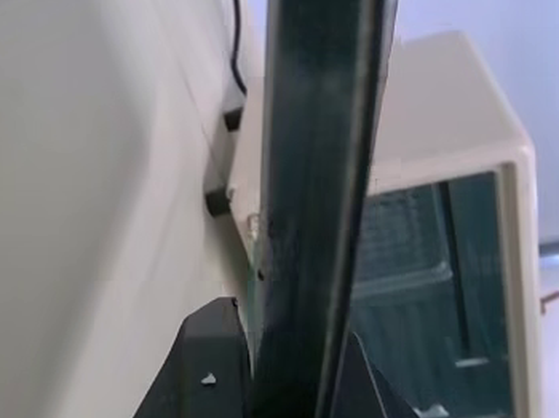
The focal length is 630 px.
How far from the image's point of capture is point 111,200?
0.26 m

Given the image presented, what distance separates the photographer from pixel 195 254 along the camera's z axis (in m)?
0.36

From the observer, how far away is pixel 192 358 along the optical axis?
0.07m

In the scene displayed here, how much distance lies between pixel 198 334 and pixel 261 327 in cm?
2.2

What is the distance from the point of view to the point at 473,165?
37.9 cm

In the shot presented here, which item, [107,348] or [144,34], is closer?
[107,348]

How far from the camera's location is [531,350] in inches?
17.89

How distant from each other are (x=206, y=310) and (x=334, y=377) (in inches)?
1.25

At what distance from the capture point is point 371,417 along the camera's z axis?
2.71 inches

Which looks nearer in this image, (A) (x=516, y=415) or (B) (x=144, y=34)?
(B) (x=144, y=34)

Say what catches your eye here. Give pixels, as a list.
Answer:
- tray [325,114]
- oven [452,224]

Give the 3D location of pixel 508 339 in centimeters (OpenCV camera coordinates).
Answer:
(16.5, 9.6, 47.5)

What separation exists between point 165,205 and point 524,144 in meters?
0.20

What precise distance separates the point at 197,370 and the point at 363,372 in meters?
0.02

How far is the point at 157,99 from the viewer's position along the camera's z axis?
0.35 m

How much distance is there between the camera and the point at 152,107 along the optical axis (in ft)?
1.11

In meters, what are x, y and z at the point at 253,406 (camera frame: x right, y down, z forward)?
(-0.003, 0.020, 0.064)
